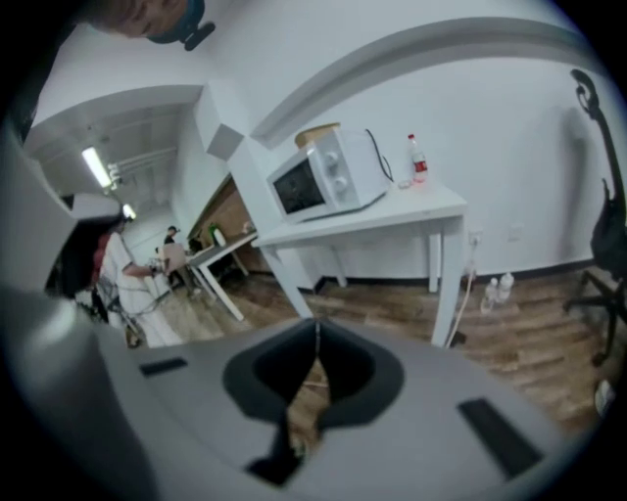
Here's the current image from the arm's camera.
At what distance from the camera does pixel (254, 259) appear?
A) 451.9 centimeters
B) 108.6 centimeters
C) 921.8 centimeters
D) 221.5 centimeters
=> D) 221.5 centimeters
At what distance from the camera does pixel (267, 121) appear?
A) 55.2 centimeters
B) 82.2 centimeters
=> B) 82.2 centimeters
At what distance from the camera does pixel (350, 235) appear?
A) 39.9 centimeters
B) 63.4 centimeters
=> A) 39.9 centimeters
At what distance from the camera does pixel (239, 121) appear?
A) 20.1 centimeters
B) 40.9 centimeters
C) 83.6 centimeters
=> C) 83.6 centimeters
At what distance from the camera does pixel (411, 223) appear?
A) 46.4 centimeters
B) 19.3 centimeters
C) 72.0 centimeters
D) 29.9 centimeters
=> D) 29.9 centimeters
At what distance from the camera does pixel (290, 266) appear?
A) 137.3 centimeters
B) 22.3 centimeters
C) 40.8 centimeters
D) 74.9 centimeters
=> A) 137.3 centimeters
